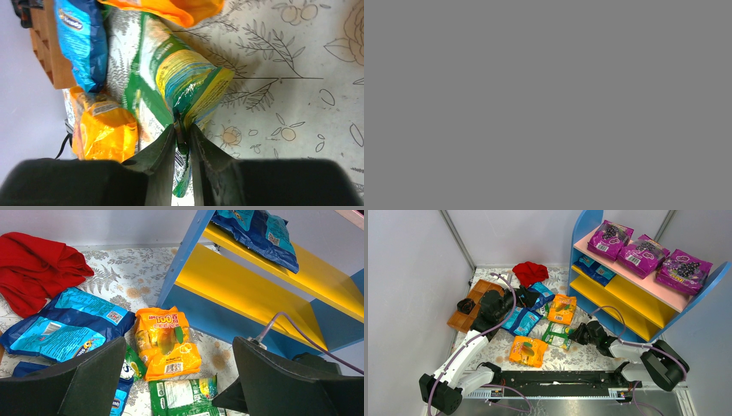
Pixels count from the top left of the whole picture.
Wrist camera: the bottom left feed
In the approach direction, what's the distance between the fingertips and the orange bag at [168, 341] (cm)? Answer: 14.5
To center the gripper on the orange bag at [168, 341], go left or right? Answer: left
